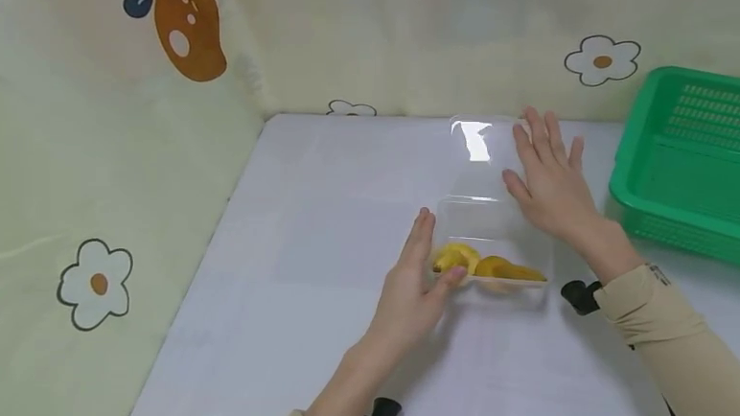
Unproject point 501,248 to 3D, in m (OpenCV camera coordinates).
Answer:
(0.156, 0.054, 0.543)

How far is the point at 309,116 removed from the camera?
30.21 inches

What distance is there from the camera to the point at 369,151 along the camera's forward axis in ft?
2.238

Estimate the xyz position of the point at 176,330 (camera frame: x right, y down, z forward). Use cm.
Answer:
(-20.8, 14.9, 55.5)

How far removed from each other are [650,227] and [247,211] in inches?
19.41

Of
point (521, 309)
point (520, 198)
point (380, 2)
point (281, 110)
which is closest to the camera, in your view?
point (520, 198)

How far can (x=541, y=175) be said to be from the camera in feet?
1.471

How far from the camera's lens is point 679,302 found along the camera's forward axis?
338mm

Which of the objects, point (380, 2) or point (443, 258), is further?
point (380, 2)

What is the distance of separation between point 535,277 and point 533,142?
160 millimetres

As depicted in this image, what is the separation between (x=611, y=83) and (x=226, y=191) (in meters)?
0.536

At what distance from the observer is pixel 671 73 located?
552 mm

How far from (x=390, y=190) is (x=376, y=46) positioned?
21.0 centimetres

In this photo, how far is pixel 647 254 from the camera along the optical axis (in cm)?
53.1

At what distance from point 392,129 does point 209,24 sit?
273 millimetres

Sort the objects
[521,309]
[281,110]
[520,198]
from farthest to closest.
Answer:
[281,110] > [521,309] > [520,198]

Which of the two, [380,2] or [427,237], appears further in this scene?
[380,2]

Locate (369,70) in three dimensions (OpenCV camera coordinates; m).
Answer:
(0.001, -0.212, 0.659)

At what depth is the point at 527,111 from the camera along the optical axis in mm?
510

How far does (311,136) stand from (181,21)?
24.0 cm

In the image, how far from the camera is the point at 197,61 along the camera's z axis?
575mm

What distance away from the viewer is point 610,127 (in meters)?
0.669
